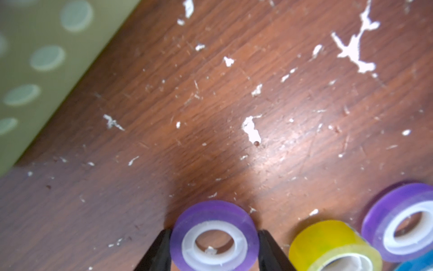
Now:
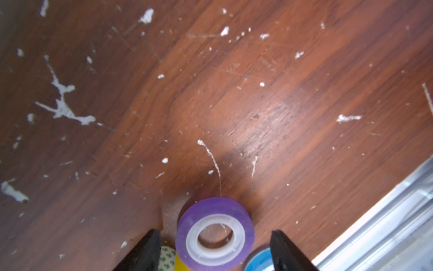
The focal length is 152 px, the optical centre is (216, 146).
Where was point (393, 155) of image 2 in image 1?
out of view
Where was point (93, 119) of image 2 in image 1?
[372, 68]
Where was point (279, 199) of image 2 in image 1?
out of view
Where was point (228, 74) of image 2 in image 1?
out of view
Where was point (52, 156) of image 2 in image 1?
[311, 99]
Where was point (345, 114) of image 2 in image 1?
out of view
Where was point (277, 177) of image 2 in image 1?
out of view
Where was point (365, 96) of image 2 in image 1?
out of view
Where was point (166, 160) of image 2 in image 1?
[408, 133]
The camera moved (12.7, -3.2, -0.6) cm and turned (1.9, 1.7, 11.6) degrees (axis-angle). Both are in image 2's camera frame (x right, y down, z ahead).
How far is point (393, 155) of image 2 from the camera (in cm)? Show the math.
In image 1: out of view, so can't triangulate
Depth ≈ 11.4 cm
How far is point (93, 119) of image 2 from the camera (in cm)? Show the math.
In image 1: (372, 68)
Lens distortion: small, but non-square pixels can throw off triangulation
Depth ≈ 8.0 cm
